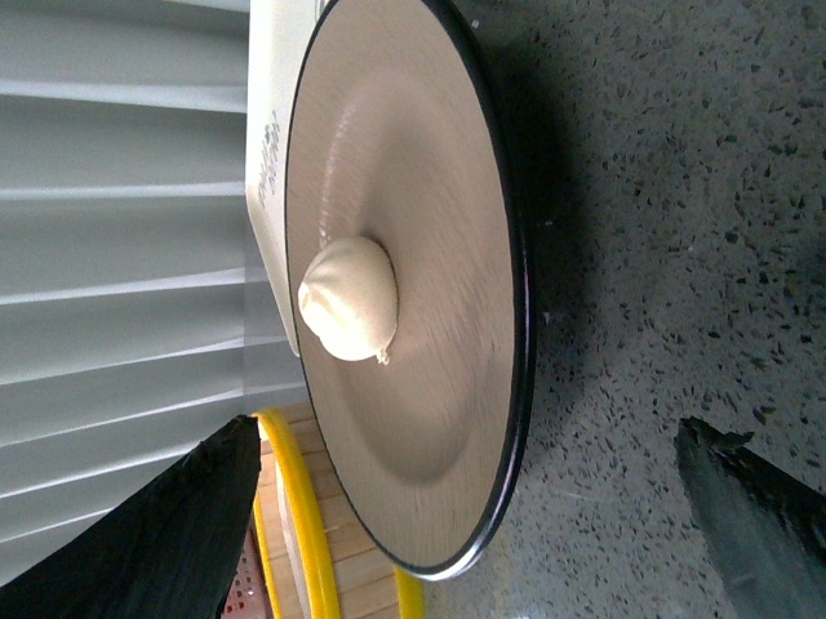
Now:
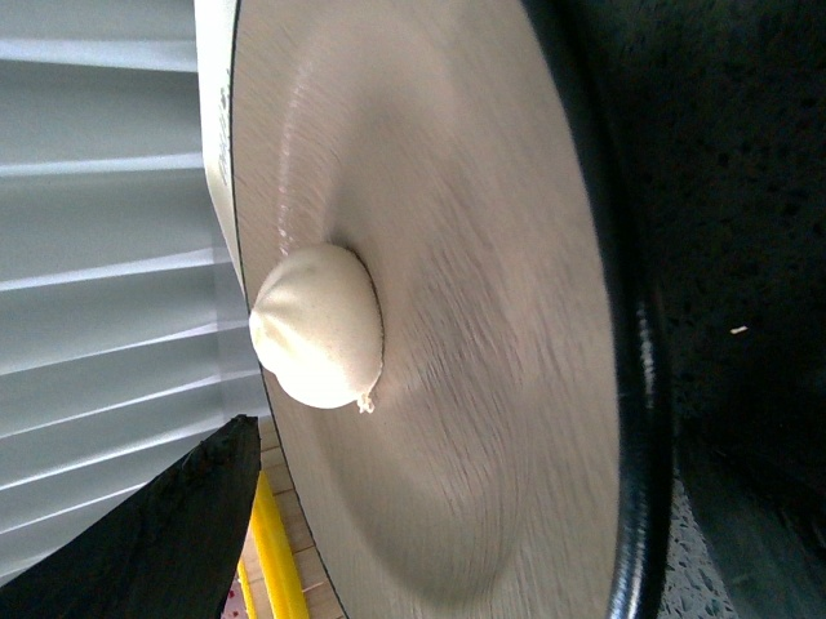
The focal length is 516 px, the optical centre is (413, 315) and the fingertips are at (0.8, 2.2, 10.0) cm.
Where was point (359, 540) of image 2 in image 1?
[374, 464]
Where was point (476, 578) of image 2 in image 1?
[454, 454]
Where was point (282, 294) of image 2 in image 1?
[325, 268]
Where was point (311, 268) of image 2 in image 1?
[348, 250]
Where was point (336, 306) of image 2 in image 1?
[364, 277]
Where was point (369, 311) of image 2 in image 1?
[388, 283]
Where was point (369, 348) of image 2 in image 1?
[387, 310]
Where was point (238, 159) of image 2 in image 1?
[291, 176]
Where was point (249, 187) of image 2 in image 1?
[298, 198]
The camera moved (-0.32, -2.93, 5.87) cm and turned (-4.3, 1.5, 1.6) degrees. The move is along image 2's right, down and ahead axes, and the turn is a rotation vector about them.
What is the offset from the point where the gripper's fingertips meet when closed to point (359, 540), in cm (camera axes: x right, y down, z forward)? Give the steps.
In image 1: (374, 464)
Lens distortion: small
With the camera's turn undone = (374, 464) rotated by (4.3, -1.5, -1.6) degrees = (365, 424)
Shift in y = 424 - 540 = -116 px
Pixels from centre = 424 - 315 = 109 px
Depth = (focal length * move down - pixels from centre * move ahead) / shift = (516 * (-2.93) - 109 * 5.87) / (-116) = (-1511.88 - 639.83) / (-116) = -2151.71 / (-116) = 18.5 cm
Right of the camera = (x - centre x) * depth / focal length = (359 - 413) * 18.5 / 516 = -1.9 cm
Down from the camera = (y - centre y) * depth / focal length = (540 - 315) * 18.5 / 516 = 8.1 cm
From the fingertips = (right, down, depth) - fingertips = (-1.9, 8.1, 18.5) - (0.8, 2.2, 10.0) = (-2.7, 5.9, 8.5) cm
Between the fingers? no
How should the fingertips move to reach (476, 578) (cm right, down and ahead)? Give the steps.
In image 1: (454, 454)
Lens distortion: small
With the camera's turn undone = (454, 454) rotated by (4.3, -1.5, -1.6) degrees = (443, 412)
Shift in y = 412 - 578 = -166 px
Pixels from centre = 412 - 315 = 97 px
Depth = (focal length * move down - pixels from centre * move ahead) / shift = (516 * (-2.93) - 97 * 5.87) / (-166) = (-1511.88 - 569.39) / (-166) = -2081.27 / (-166) = 12.5 cm
Right of the camera = (x - centre x) * depth / focal length = (476 - 413) * 12.5 / 516 = 1.5 cm
Down from the camera = (y - centre y) * depth / focal length = (578 - 315) * 12.5 / 516 = 6.4 cm
From the fingertips = (right, down, depth) - fingertips = (1.5, 6.4, 12.5) - (0.8, 2.2, 10.0) = (0.7, 4.2, 2.5) cm
Between the fingers? no
